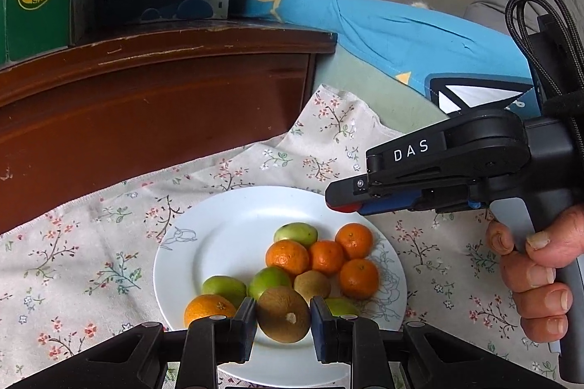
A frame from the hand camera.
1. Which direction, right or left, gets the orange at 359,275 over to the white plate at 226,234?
left
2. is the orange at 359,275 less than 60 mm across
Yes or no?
yes
